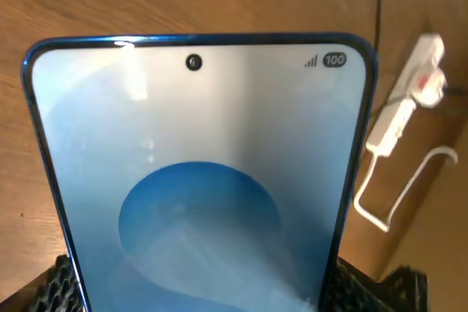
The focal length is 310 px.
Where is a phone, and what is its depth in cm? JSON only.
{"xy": [199, 127], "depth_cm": 7.1}
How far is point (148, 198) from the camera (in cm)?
7.9
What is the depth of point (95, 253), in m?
0.09
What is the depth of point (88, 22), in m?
0.23
